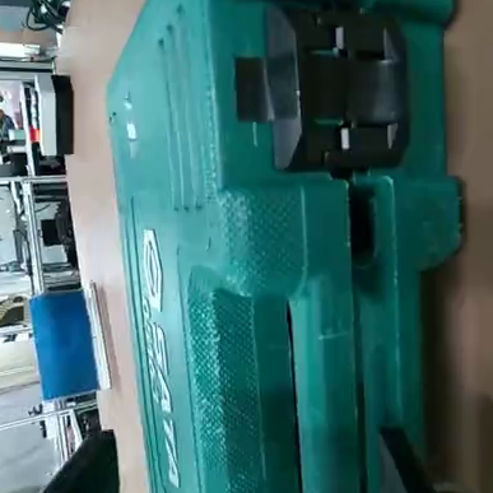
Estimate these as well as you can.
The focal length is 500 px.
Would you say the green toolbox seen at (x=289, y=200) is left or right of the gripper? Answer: right
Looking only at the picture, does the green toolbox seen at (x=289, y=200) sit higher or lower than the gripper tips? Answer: higher
